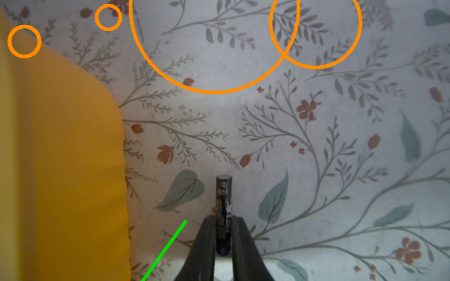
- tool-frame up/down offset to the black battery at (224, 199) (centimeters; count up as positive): +1.9
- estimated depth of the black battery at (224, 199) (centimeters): 8.9
